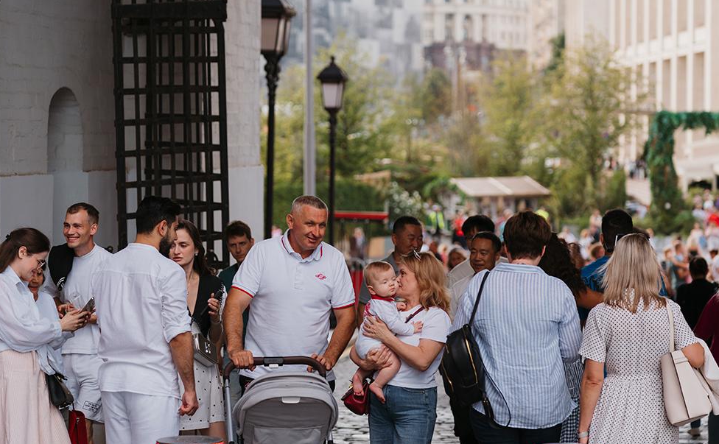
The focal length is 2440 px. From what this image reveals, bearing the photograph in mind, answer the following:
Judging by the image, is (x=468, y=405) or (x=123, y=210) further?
(x=123, y=210)

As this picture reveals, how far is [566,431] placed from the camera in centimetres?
1335

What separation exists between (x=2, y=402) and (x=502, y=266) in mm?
2754

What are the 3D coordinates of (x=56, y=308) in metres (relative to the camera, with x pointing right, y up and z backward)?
(-1.70, -0.48, -13.62)

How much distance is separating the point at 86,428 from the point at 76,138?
7363 mm

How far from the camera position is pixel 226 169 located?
21241mm

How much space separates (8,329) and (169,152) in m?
8.79

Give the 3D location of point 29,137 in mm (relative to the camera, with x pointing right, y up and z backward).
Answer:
(-2645, 678, -19498)

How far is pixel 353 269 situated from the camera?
157 ft

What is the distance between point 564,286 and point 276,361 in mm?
1509

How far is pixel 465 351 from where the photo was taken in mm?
12317

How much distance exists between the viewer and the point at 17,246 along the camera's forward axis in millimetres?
12753

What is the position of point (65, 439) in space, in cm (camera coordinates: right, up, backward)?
(-161, -119, -1333)

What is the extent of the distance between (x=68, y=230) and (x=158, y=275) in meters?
2.10

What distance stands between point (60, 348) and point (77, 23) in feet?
23.4

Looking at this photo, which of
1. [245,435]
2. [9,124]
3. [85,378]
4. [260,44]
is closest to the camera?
[245,435]

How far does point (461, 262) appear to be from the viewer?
61.3 ft

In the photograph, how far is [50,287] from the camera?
14370 mm

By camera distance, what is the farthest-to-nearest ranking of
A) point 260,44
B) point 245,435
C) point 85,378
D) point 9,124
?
point 260,44
point 9,124
point 85,378
point 245,435

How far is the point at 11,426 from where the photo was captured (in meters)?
12.8

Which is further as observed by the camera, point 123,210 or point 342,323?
point 123,210

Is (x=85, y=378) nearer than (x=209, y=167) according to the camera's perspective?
Yes

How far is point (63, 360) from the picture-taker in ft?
46.5
